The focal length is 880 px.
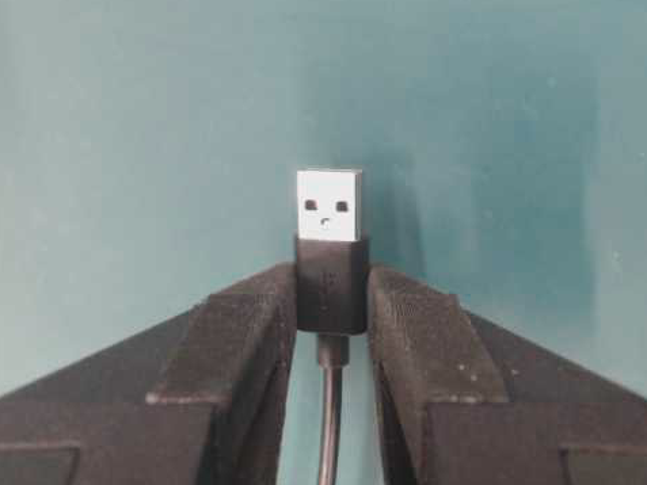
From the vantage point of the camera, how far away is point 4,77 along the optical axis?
0.574ft

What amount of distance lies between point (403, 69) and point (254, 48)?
0.028 metres

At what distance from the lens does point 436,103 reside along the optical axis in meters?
0.169

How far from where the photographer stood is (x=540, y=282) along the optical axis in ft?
0.580

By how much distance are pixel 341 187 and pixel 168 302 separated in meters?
0.047

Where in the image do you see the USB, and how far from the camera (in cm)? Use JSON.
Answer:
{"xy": [330, 218], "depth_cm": 16.3}

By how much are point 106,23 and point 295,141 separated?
4.2 centimetres

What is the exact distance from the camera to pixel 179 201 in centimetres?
17.8

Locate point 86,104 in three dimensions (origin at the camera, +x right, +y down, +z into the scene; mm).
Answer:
(-46, -27, 175)

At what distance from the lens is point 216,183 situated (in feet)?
0.579

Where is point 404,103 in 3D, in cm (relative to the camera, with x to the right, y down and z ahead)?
(1.5, -2.6, 16.9)

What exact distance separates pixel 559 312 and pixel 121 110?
0.096m

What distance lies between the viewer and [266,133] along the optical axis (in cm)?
17.3

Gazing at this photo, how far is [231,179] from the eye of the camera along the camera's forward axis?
17.6 centimetres

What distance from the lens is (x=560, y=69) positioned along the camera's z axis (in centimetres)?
16.5
